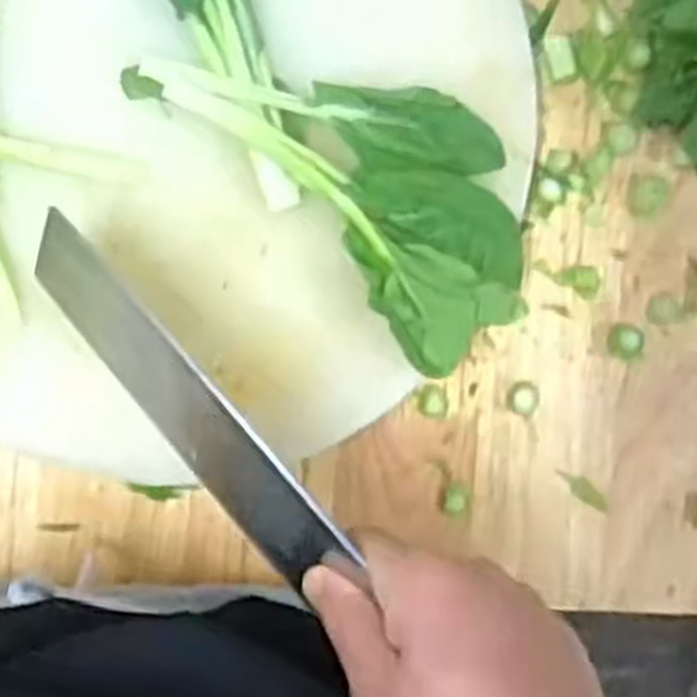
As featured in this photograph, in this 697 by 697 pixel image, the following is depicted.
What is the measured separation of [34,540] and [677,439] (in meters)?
0.358

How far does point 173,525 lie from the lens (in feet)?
1.921

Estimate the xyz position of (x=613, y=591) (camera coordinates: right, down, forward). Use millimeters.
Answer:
(146, 132, 650)

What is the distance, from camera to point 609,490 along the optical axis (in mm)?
641

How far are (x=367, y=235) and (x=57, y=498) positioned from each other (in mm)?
212

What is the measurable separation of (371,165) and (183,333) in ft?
0.412

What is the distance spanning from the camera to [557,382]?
62.9cm

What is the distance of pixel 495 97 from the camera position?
56.2 cm

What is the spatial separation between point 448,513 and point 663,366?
148mm

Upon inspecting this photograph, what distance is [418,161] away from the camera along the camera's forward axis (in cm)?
54.5

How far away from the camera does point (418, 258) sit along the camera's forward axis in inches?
21.33

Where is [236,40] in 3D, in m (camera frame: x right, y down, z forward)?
(-0.055, -0.151, 0.519)

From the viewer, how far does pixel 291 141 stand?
0.525 metres

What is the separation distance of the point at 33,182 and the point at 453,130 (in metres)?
0.210

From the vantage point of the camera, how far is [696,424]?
64.8 centimetres

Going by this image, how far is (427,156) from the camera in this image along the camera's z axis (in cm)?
54.6

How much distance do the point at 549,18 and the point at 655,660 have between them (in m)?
1.091

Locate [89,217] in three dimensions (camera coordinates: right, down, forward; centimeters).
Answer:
(-12.6, -6.3, 51.6)
